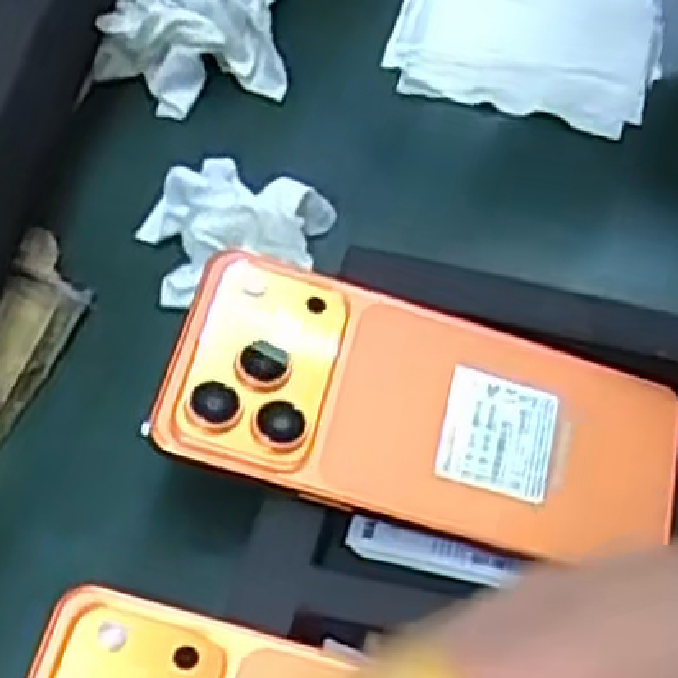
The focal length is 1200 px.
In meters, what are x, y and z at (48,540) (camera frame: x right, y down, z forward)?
(-0.096, 0.067, 0.401)

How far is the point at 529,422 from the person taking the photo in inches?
15.01

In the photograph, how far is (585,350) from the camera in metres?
0.400

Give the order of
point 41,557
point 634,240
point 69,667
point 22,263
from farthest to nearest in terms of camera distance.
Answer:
point 634,240 > point 22,263 > point 41,557 > point 69,667

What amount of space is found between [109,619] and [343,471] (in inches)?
3.21

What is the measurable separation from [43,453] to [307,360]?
10.4 centimetres

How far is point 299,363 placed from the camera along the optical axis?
0.377 m

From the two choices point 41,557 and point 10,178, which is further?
point 10,178

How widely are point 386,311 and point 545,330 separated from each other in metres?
0.054

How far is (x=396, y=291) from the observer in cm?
41.5

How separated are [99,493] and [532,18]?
265 mm

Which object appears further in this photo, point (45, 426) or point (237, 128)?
point (237, 128)

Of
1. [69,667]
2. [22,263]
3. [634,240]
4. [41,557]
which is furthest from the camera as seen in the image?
[634,240]

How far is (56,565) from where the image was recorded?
0.397 metres

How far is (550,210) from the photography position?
0.500 m

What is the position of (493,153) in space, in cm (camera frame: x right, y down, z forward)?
(6.4, -7.7, 49.8)

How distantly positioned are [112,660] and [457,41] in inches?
11.65

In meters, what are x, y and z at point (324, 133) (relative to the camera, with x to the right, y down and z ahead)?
(-0.006, -0.085, 0.505)

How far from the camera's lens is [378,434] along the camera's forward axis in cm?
36.9

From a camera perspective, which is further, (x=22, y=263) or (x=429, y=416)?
(x=22, y=263)

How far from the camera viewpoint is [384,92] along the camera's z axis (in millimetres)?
504

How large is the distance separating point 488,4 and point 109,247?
192 mm

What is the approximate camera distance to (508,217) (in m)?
0.502
